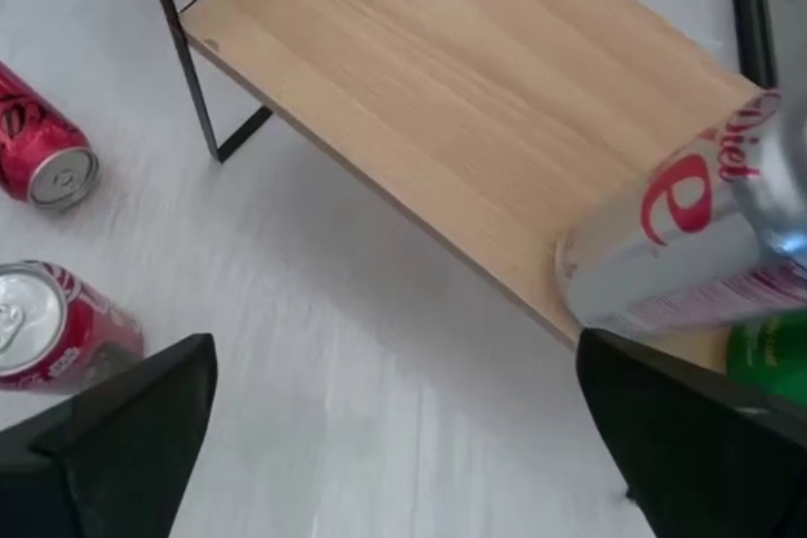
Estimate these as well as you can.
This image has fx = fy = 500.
Does reaching the silver can at <710, 248> mean moving the hand left or right? Reply in plain English.

The answer is right.

how far is the red can at <25, 145> away from the gripper tips
In cm, please. Reply in plain English.

Approximately 32.1 cm.

Find the distance between the silver can at <710, 248> and the camera. In cm, please. Reply in plain English.

Roughly 15.1 cm.

